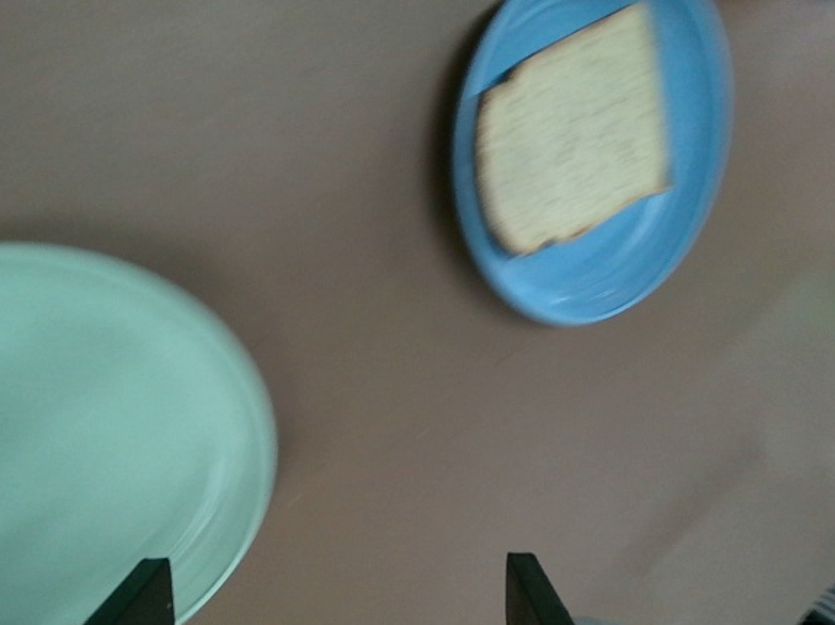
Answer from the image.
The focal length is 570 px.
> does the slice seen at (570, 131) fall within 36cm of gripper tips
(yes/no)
yes
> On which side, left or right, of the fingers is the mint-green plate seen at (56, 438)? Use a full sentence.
Relative to the gripper, the mint-green plate seen at (56, 438) is on the left.
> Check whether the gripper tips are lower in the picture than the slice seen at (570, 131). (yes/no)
Yes.
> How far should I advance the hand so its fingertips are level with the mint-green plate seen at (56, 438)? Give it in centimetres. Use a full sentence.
In the gripper's forward direction, the gap from the tips to the mint-green plate seen at (56, 438) measures 8.6cm.
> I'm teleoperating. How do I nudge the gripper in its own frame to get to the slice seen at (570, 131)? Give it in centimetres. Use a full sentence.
In the tool frame, the offset from the fingertips to the slice seen at (570, 131) is 11.5cm to the right, 17.1cm up and 15.7cm forward.
